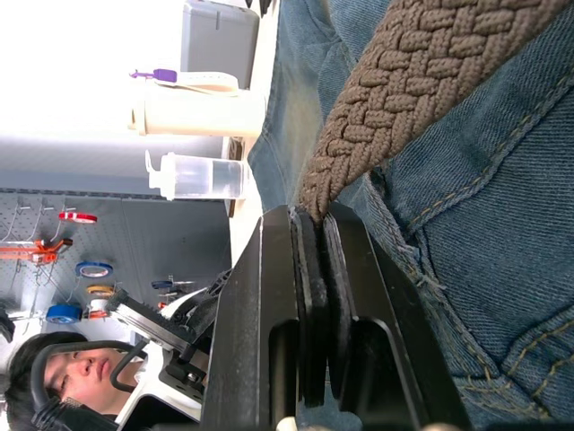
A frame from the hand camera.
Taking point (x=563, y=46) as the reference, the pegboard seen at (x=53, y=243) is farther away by 83cm.
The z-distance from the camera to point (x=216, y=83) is 48cm.
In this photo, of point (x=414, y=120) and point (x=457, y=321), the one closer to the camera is point (x=414, y=120).
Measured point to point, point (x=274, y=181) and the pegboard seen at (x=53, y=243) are 77cm apart.
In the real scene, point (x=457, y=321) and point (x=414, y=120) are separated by 9cm, point to point.
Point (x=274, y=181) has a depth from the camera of 46cm.
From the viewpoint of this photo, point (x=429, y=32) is 7cm away.
